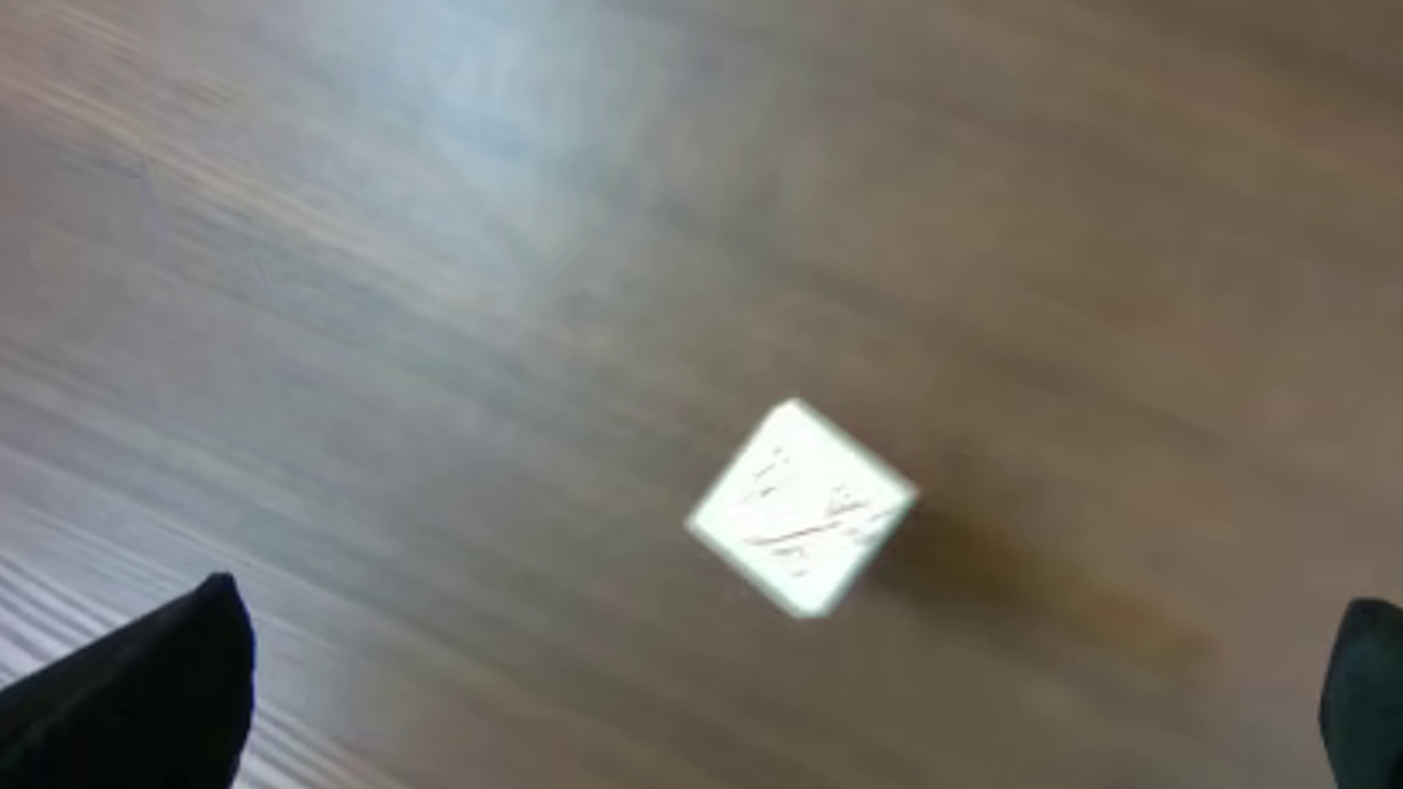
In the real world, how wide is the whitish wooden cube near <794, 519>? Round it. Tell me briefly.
It's about 3 centimetres across.

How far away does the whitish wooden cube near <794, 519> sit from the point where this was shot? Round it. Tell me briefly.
The camera is 21 centimetres from the whitish wooden cube near <794, 519>.

